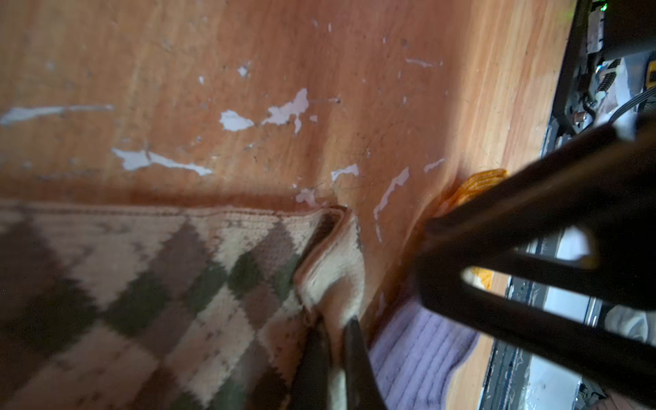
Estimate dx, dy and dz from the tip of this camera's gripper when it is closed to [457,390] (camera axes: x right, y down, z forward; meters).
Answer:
(0.101, 0.094, 0.090)

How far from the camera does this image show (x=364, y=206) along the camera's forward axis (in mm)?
109

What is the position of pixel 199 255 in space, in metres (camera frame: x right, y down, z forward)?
(-0.041, 0.017, 0.070)

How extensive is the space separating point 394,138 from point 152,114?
0.095 metres

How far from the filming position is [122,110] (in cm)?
6.1

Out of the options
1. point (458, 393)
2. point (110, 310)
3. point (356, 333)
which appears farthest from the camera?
point (458, 393)

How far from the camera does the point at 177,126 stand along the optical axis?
0.067 meters

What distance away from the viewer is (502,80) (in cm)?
16.3

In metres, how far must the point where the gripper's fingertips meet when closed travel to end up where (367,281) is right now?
0.031

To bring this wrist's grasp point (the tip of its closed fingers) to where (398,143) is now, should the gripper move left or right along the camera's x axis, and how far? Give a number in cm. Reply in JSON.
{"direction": "right", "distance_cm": 3.4}

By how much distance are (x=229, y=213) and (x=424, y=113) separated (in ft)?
0.351

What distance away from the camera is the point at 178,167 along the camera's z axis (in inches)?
2.70

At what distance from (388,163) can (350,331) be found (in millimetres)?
71

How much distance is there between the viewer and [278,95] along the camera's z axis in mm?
82

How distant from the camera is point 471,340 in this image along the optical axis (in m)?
0.154

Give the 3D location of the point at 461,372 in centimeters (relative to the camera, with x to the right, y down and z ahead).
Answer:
(10.3, 13.1, 18.4)

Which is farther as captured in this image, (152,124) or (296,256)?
(296,256)

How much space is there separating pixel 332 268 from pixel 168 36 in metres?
0.086

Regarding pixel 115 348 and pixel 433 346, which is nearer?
pixel 115 348

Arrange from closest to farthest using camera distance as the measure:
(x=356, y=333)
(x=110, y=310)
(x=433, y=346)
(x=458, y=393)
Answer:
(x=110, y=310)
(x=356, y=333)
(x=433, y=346)
(x=458, y=393)

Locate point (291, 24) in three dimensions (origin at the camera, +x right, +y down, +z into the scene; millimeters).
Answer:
(-15, -57, 81)

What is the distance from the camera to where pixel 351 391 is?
2.42 inches

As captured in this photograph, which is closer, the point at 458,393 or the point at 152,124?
the point at 152,124

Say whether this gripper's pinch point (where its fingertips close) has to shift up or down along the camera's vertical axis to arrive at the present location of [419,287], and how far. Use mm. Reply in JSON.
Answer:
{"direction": "up", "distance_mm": 25}

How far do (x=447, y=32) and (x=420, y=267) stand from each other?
0.404ft

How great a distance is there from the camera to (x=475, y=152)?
0.155 meters

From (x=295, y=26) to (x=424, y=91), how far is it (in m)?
0.073
